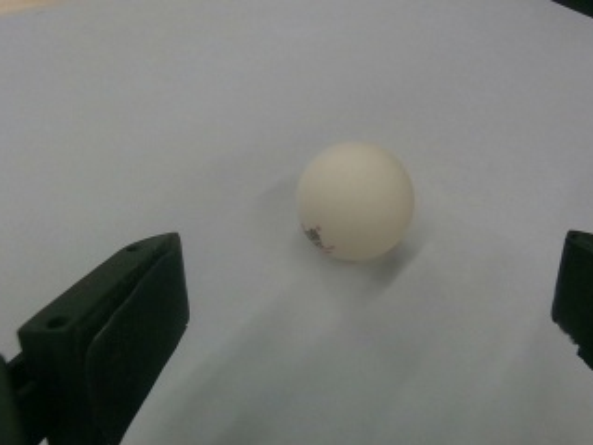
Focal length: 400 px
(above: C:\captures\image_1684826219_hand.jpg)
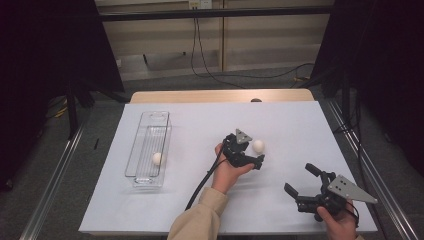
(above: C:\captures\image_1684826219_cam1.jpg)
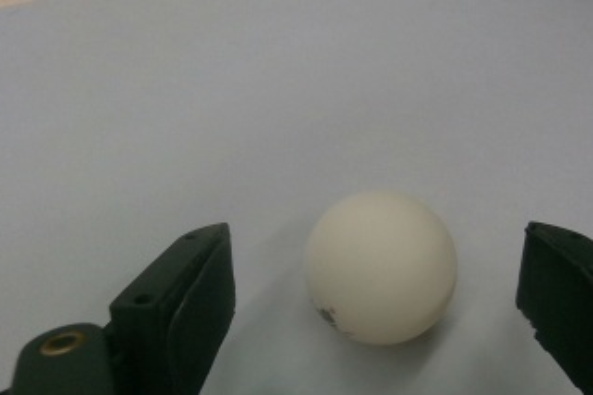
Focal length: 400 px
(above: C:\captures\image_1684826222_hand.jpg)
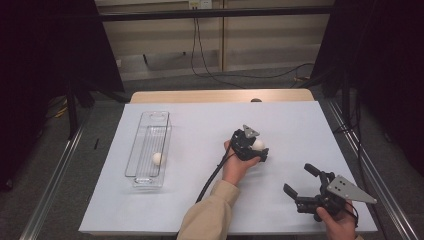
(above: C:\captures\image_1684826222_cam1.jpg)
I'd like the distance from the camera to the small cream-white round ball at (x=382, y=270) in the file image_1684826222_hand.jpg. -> Approx. 9.0 cm
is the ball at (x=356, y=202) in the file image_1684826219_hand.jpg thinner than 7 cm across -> Yes
